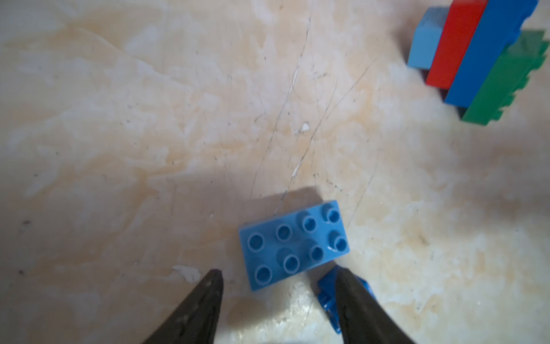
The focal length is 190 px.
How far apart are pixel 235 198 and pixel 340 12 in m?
0.177

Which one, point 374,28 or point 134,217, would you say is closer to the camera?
point 134,217

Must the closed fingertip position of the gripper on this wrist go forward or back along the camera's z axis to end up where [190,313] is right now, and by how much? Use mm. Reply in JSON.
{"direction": "back", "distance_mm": 26}

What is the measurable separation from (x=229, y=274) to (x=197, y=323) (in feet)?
0.150

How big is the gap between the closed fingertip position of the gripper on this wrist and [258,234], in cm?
2.3

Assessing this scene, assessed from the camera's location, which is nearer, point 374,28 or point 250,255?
point 250,255

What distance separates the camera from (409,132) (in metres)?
0.171

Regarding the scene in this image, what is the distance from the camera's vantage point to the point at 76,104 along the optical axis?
11.3 centimetres

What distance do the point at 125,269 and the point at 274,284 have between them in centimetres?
8.6

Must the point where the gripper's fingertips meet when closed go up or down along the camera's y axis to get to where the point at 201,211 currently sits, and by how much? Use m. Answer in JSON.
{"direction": "up", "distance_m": 0.026}

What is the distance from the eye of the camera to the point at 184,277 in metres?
0.113

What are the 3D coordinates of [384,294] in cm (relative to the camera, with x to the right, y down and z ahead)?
(7.8, 8.6, 14.2)

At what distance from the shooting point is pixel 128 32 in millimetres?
125

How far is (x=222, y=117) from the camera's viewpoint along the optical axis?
0.435 ft

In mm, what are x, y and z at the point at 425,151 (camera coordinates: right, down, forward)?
(132, -15, 172)

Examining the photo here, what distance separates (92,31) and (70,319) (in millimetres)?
154

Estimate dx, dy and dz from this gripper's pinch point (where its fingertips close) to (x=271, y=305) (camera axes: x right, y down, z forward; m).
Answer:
(-0.004, 0.030, 0.027)

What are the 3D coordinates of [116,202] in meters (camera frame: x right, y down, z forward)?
(-0.092, 0.017, 0.111)

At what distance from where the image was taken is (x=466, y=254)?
16.6 centimetres

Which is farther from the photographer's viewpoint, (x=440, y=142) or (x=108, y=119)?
(x=440, y=142)

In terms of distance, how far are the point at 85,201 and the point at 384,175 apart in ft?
0.658

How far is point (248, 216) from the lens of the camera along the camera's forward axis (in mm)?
127

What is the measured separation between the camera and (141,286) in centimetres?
10.7

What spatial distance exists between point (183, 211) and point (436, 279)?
0.650 ft

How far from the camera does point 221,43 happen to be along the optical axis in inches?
5.52
